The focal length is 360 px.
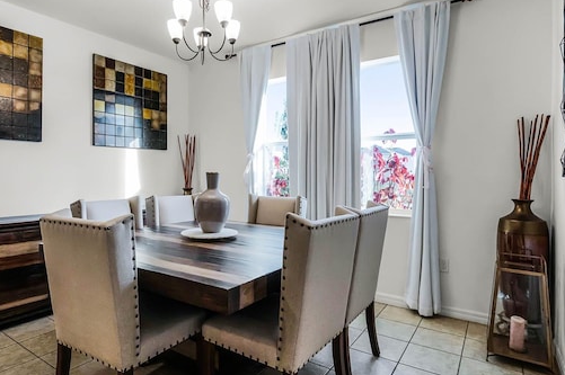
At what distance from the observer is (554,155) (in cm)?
254

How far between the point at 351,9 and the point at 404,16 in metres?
0.45

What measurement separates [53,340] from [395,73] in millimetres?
3486

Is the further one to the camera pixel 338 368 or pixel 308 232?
pixel 338 368

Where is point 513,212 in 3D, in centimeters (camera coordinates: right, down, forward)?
(155, 16, 251)

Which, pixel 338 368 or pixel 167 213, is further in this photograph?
pixel 167 213

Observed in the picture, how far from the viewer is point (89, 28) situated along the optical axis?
3.41m

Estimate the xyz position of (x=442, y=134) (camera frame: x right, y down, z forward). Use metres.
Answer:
(1.30, -0.44, 2.99)

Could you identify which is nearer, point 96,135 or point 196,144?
point 96,135

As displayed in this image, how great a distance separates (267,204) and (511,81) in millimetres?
2084

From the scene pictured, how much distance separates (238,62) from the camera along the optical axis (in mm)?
4148

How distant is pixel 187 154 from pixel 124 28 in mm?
1662

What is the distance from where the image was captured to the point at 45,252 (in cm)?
152

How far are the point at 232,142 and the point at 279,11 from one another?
1.66 m

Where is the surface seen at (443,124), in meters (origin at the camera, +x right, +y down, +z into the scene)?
(1.31, -0.52, 2.98)

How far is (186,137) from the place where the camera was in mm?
4566

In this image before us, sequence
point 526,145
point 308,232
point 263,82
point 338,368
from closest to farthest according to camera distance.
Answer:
1. point 308,232
2. point 338,368
3. point 526,145
4. point 263,82

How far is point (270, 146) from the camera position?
13.5 feet

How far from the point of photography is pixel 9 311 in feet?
8.49

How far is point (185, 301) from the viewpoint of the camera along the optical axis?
1439mm

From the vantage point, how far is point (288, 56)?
366 centimetres

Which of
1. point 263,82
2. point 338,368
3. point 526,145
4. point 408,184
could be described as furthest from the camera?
point 263,82

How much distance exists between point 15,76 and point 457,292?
4105 millimetres
